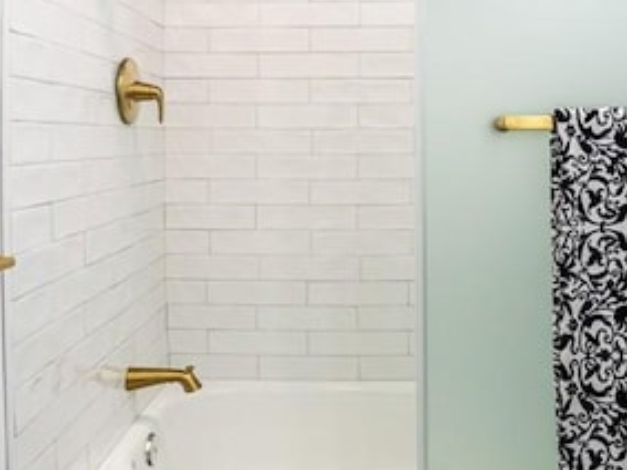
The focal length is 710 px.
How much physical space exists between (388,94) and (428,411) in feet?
3.47

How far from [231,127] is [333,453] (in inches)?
41.8

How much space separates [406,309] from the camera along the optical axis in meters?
2.29

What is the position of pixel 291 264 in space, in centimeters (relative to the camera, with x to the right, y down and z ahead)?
(-7, 9, 229)

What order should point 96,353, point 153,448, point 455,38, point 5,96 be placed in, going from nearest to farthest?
point 5,96 < point 455,38 < point 96,353 < point 153,448

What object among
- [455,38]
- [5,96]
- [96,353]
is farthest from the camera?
[96,353]

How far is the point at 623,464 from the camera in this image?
1.38 metres

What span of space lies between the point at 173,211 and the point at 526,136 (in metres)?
1.24

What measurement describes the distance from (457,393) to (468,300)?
0.64 feet

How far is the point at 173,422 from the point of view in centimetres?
219

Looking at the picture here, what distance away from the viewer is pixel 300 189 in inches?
89.0

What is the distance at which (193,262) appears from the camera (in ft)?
7.60

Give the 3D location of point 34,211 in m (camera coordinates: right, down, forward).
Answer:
(-0.50, -0.05, 1.31)

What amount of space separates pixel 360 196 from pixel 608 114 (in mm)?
1004

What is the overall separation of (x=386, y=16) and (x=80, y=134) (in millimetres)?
1065

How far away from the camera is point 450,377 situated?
1.50 meters

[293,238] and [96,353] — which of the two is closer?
[96,353]

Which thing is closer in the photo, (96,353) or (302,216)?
(96,353)

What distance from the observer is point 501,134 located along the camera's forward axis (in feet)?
4.68

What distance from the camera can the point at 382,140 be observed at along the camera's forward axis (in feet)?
7.28

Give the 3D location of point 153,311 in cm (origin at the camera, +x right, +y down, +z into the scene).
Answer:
(-47, 22, 219)

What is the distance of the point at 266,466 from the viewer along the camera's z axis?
2.30 meters

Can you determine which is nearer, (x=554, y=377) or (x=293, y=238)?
(x=554, y=377)
